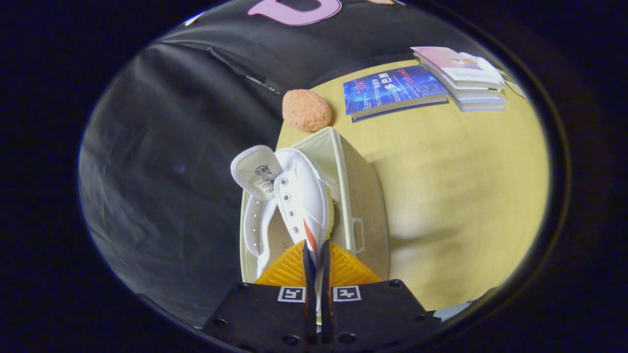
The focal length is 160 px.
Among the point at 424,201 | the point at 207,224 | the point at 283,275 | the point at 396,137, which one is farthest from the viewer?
the point at 207,224

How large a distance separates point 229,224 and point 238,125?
0.52 meters

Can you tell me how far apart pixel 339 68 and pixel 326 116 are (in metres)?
0.44

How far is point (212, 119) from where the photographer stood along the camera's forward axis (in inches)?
20.96

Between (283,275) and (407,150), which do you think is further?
(407,150)

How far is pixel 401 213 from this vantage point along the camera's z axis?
0.939 feet

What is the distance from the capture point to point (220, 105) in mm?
557

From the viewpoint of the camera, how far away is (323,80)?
0.67 m

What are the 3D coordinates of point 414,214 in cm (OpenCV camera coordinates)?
(18.9, 7.0, 27.0)

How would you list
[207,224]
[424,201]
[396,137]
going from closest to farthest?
1. [424,201]
2. [396,137]
3. [207,224]

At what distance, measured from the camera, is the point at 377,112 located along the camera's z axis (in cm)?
37.8

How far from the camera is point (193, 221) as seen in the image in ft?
1.50

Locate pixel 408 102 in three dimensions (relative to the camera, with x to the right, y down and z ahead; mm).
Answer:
(232, -236, 315)

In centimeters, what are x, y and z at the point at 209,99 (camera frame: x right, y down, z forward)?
(-48.9, -43.4, 50.5)

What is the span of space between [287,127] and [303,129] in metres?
0.14

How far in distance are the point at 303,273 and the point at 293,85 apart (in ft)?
3.04

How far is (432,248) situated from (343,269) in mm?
247

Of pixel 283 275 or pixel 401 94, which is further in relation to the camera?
pixel 401 94

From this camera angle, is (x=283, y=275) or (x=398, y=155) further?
(x=398, y=155)

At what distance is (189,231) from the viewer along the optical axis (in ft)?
1.43

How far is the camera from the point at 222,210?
1.871ft

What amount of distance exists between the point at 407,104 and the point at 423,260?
417mm

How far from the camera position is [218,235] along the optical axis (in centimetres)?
53.6
